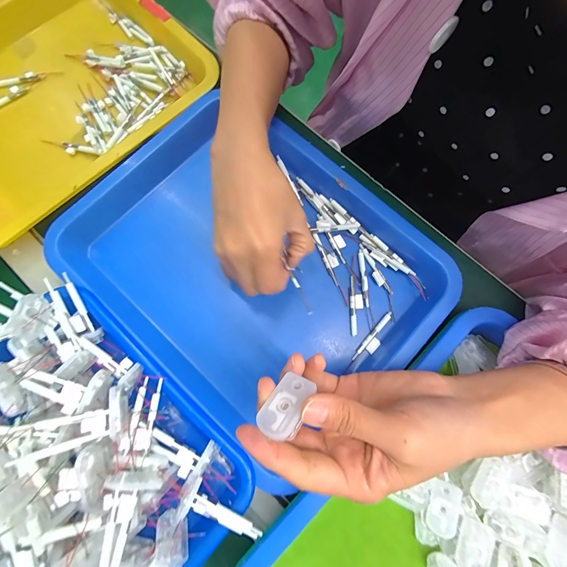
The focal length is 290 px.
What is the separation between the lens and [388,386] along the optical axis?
19.1 centimetres

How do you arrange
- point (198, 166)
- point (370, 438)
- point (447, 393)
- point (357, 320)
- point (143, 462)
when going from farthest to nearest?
point (198, 166), point (357, 320), point (143, 462), point (447, 393), point (370, 438)

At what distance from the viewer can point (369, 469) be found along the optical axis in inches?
6.19

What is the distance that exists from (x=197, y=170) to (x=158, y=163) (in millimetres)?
42

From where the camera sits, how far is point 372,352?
28.2 centimetres

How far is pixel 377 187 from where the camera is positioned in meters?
0.323

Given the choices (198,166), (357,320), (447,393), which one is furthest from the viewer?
(198,166)

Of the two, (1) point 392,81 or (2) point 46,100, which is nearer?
(1) point 392,81

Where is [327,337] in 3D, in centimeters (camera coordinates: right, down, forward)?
(4.4, 5.4, 28.8)

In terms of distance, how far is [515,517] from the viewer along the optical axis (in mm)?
223

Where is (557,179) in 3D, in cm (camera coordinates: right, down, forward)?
(19.6, -7.5, 20.8)

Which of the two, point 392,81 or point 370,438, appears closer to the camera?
point 370,438

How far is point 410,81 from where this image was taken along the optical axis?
21.8 cm

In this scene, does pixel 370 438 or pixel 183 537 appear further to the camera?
pixel 183 537

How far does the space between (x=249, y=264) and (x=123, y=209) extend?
0.181 m

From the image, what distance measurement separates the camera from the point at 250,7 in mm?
260

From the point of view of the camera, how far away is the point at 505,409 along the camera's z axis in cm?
17.4

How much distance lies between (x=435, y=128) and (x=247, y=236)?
18.4 cm

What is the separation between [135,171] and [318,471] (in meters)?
0.307

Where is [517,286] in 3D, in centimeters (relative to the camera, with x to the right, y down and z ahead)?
(26.8, 0.4, 33.3)

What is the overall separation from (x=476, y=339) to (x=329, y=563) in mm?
229

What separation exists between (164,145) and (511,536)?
45.5cm

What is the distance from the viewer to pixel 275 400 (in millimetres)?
163
